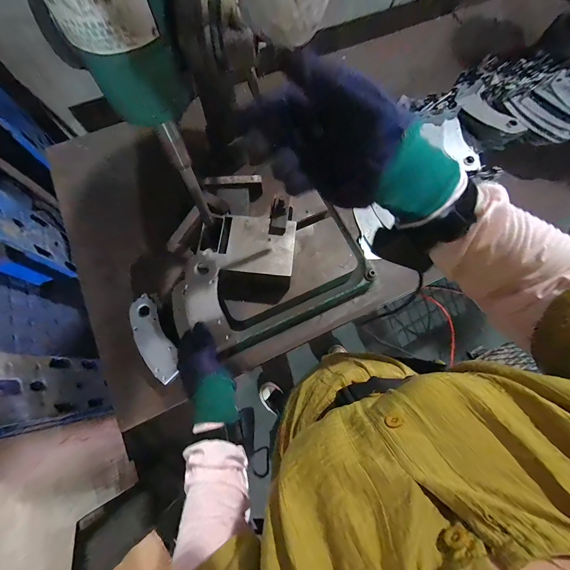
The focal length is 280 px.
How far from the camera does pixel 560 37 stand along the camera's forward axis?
0.850 metres

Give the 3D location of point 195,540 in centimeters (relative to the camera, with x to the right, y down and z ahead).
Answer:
(-10.2, 29.0, 31.9)

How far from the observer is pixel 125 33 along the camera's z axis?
0.206 meters

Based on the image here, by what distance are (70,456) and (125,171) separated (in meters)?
0.847

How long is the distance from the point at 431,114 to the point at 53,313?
1259 mm

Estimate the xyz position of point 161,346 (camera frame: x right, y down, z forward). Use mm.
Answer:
(-249, 124, 562)

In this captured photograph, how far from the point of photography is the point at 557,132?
2.229ft

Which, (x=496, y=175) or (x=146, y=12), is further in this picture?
(x=496, y=175)

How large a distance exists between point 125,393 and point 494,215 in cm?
67.2

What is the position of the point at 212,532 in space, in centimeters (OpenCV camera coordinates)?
(-8.3, 28.2, 31.9)

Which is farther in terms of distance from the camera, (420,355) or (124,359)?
(420,355)

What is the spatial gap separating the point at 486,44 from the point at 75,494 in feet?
6.099

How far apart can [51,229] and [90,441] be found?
26.96 inches

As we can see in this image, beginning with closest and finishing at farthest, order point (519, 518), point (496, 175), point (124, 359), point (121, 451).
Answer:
point (519, 518) → point (124, 359) → point (496, 175) → point (121, 451)

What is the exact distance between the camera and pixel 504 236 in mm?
261

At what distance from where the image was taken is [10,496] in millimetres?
637

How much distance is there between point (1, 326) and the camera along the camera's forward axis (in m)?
0.693

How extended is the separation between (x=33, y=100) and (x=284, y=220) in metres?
1.107

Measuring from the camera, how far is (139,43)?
0.704 feet

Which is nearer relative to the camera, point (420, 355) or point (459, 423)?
point (459, 423)

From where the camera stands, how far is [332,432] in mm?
250

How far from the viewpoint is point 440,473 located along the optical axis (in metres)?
0.184

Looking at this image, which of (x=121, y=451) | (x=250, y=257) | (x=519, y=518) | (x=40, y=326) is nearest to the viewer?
(x=519, y=518)
